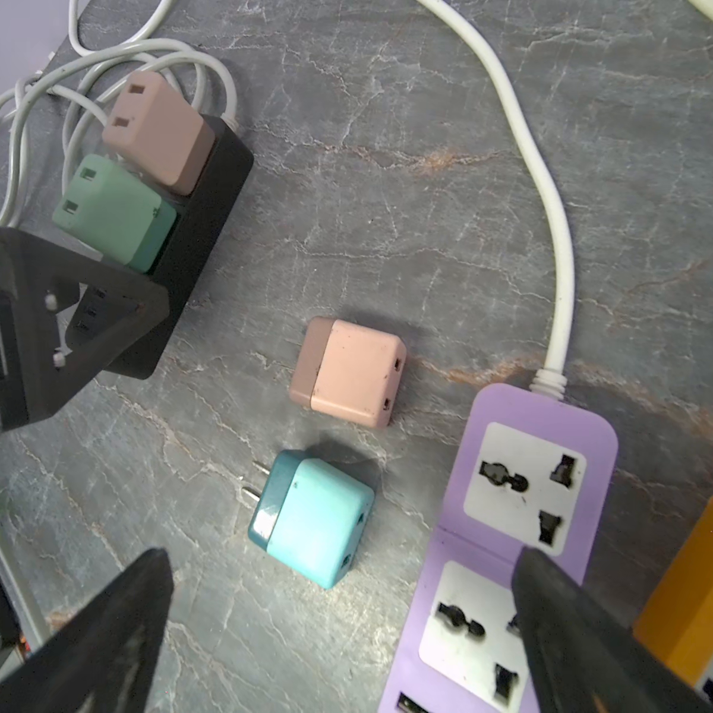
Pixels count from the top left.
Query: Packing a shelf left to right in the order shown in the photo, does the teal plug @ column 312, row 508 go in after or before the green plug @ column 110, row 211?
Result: after
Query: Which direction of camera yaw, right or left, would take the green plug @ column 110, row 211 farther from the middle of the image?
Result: right
